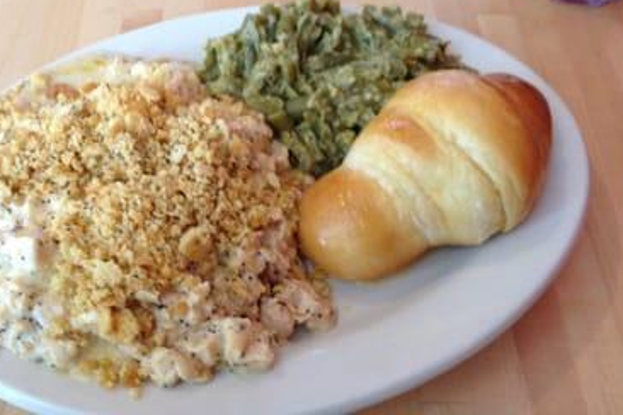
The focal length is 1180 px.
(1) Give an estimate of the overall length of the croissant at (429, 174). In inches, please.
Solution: 4.3 in
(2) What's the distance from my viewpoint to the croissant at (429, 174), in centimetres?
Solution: 45.5 cm
